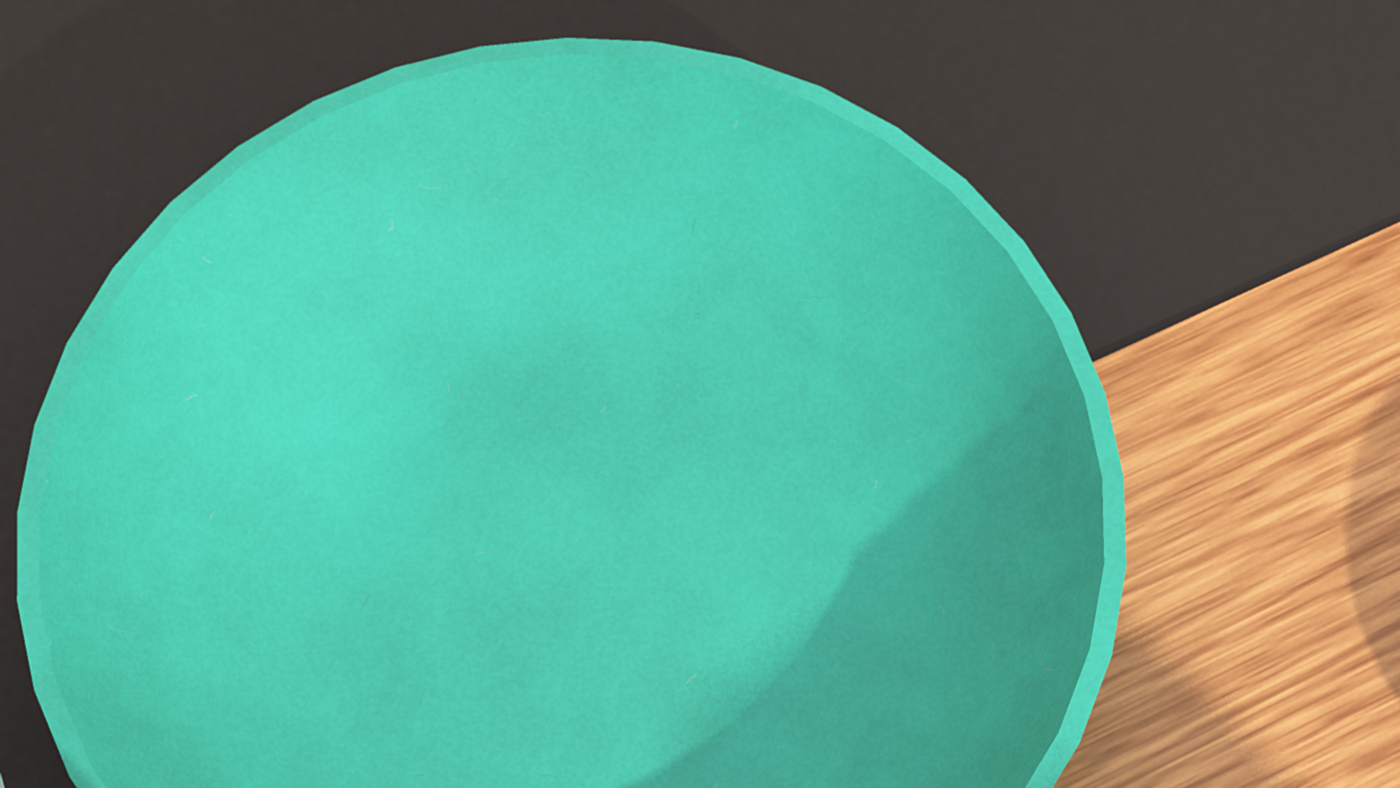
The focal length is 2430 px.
The straight-line distance between the bowl at pixel <573, 453> and pixel <126, 8> is 116 mm.
In this image, the depth of the bowl at pixel <573, 453> is roughly 368 mm.
In this image, the depth of pixel <179, 78> is roughly 405 mm.
The depth of pixel <935, 249> is 361 mm.
The camera is separated from pixel <679, 122> by 371 mm.
